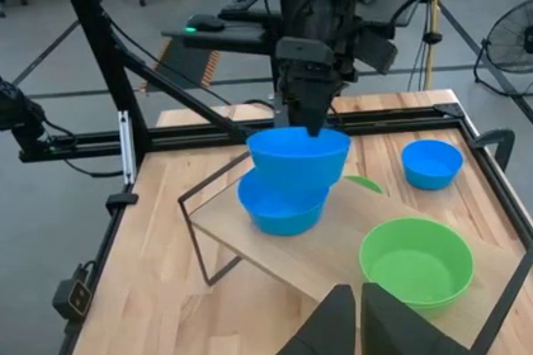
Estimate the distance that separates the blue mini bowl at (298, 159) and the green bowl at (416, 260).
17.8 centimetres
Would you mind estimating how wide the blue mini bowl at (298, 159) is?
10.3 centimetres
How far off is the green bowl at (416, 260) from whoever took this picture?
47.5 centimetres
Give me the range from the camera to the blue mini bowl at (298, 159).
44.1 centimetres
